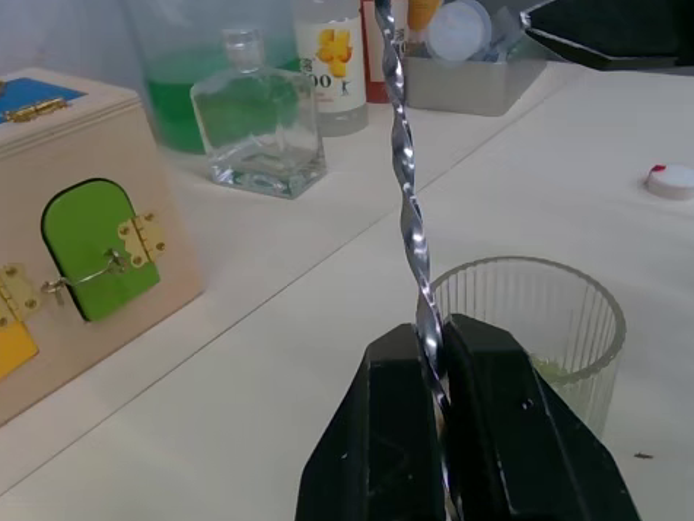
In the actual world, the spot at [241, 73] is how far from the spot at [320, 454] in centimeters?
42
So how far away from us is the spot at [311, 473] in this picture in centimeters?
7
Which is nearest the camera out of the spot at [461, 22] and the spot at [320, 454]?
spot at [320, 454]
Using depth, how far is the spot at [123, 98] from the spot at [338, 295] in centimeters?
16
